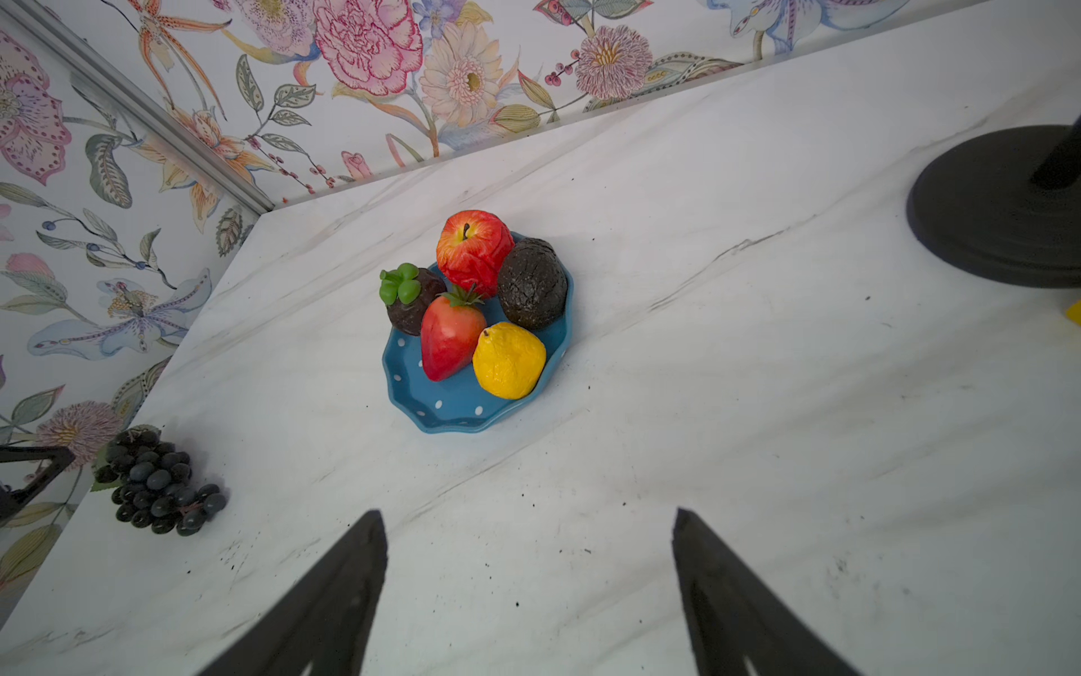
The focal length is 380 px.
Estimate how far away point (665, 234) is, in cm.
34.4
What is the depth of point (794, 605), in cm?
19.8
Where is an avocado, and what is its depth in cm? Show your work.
Location: (531, 273)
Edge pixels: (513, 248), (550, 324)
Size in pixels = √((550 − 513)² + (324 − 248)²) = 85 px
True size ≈ 6.6 cm
Depth = focal length × true size ÷ size in pixels = 380 × 6.6 ÷ 85 = 29.5 cm
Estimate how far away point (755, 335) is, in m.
0.270
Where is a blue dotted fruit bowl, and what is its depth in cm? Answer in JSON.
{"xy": [448, 404], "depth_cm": 33.7}
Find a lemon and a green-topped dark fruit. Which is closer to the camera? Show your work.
Lemon: at (508, 357), depth ≈ 28.0 cm
Green-topped dark fruit: at (411, 287), depth ≈ 34.4 cm
Depths: 28.0 < 34.4
Closer: lemon
